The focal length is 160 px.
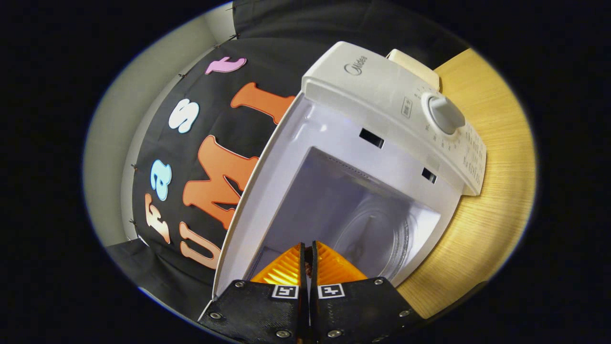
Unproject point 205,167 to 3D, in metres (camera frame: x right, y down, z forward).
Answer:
(-0.450, -0.037, 0.570)

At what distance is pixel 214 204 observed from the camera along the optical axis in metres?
0.57

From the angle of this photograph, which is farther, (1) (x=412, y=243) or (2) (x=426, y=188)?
(1) (x=412, y=243)

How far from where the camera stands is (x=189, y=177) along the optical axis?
56.8 cm

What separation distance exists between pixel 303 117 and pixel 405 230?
0.21 m

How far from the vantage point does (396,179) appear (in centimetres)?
11.9

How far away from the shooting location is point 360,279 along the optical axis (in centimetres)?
7.5

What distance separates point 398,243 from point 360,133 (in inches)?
7.45

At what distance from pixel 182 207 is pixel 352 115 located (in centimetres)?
84.1

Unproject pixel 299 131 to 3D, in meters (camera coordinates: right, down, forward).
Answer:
(-0.006, -0.038, 0.112)

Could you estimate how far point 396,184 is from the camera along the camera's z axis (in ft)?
0.39

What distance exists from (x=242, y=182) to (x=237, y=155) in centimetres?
12.9

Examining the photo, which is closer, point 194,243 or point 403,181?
point 403,181

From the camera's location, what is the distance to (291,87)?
59.8 cm

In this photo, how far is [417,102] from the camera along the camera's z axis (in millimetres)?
86

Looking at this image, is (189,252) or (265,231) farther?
(189,252)

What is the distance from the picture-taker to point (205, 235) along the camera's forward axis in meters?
0.57

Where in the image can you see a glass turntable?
(382, 239)

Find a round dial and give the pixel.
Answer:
[445, 114]
